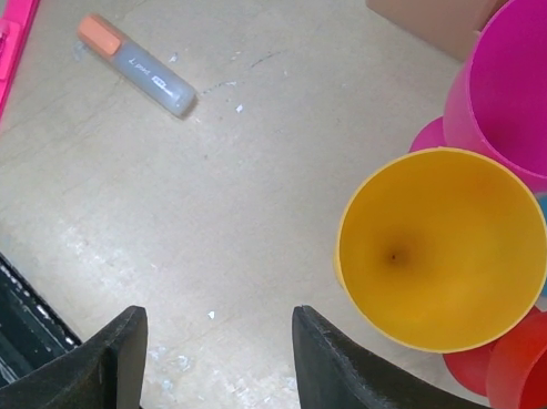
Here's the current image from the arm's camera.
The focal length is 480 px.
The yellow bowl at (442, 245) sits 176 mm from the gripper's fingertips.
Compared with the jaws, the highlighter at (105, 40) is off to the left.
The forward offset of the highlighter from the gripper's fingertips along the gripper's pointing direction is 303 mm.
